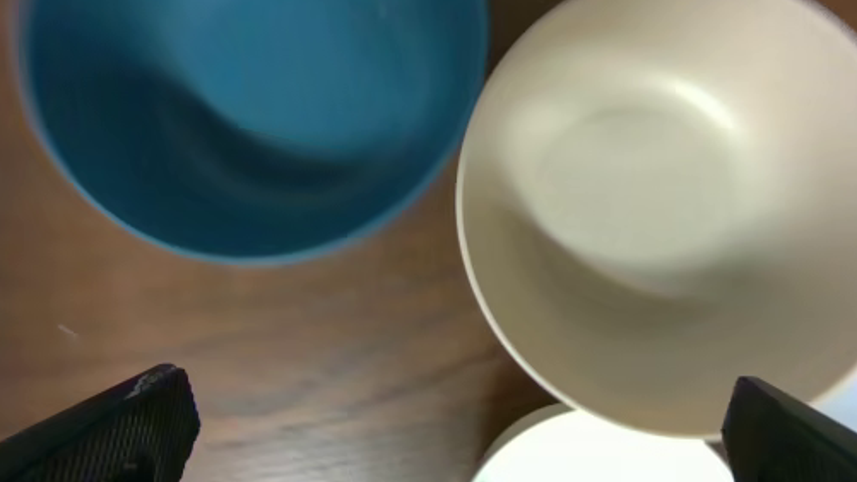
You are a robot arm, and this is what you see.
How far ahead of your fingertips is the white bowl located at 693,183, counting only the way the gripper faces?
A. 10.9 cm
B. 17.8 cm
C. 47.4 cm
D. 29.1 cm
B
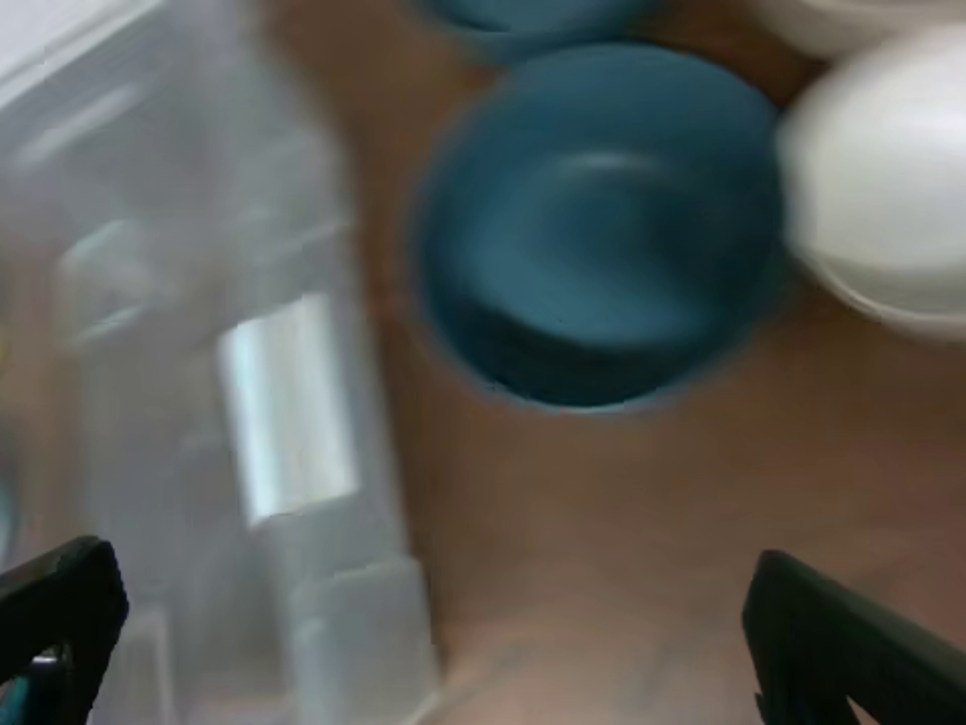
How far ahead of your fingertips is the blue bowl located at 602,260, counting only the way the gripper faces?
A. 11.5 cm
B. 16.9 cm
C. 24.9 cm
C
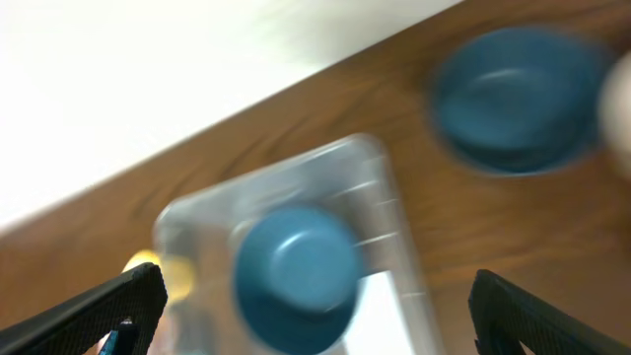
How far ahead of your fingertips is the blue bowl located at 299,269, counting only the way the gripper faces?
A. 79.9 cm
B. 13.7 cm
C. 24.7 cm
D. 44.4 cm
C
